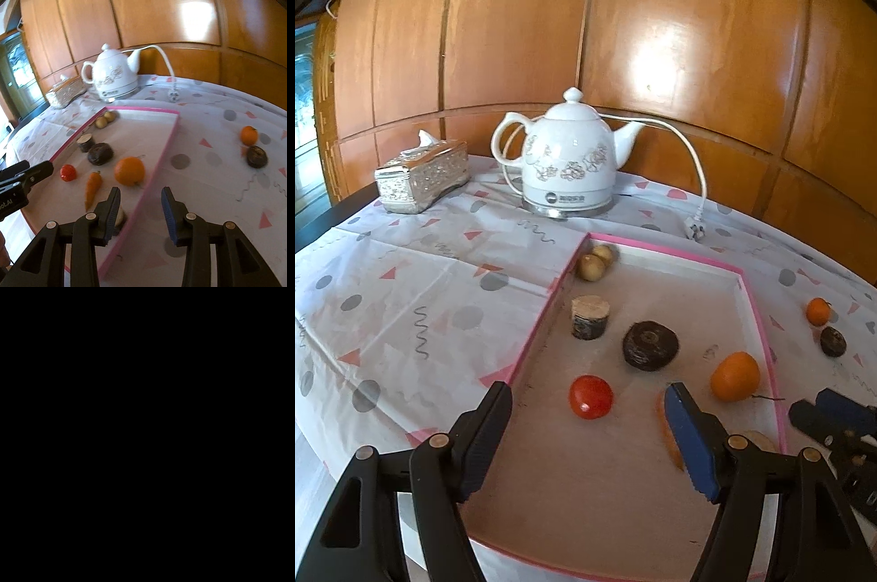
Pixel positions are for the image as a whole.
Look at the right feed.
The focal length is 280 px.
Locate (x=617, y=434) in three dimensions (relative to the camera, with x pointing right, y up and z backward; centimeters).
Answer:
(2.0, -9.3, -16.1)

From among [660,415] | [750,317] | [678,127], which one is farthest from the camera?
[678,127]

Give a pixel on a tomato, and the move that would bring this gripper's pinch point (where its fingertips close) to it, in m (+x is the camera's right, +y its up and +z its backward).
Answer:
(591,397), offset (0.003, -0.020, -0.031)

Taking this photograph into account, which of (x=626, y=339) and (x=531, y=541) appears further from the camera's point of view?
(x=626, y=339)

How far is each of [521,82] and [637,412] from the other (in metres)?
0.613

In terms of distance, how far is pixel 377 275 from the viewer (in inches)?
10.79

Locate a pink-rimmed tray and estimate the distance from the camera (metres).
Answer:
[751, 312], 0.232 metres

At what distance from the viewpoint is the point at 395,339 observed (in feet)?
0.671

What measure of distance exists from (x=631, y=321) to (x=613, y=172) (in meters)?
0.252

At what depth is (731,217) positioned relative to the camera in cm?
43.5

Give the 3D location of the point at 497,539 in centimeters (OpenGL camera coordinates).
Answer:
(-5.1, -13.8, -10.1)

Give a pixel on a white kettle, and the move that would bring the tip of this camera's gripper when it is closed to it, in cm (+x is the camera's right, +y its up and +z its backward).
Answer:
[572,157], offset (-1.9, 22.6, -21.5)

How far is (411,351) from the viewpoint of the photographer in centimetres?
19.7

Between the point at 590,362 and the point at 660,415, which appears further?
the point at 590,362

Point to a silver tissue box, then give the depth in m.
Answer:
(422, 177), 0.388 m

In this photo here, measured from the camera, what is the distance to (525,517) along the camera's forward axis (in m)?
0.115

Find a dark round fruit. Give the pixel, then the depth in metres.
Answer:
(650, 345), 0.192 metres

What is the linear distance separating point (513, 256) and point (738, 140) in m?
0.433

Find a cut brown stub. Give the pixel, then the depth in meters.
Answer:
(590, 317), 0.207 meters

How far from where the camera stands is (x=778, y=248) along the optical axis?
1.315 ft

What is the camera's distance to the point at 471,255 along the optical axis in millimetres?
310

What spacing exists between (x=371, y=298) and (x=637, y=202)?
43.3cm

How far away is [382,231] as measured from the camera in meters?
0.362
